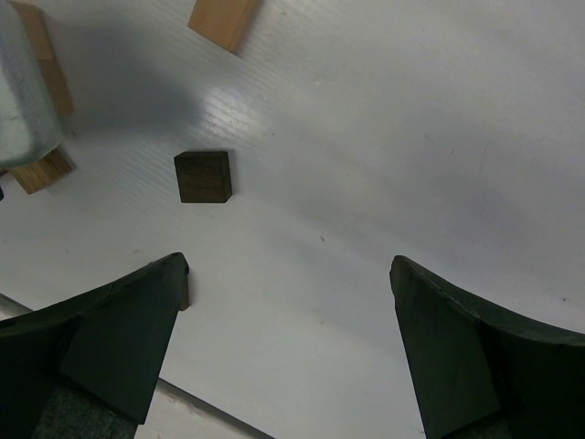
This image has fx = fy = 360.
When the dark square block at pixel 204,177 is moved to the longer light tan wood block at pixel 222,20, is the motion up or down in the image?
up

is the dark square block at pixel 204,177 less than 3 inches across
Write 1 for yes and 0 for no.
1

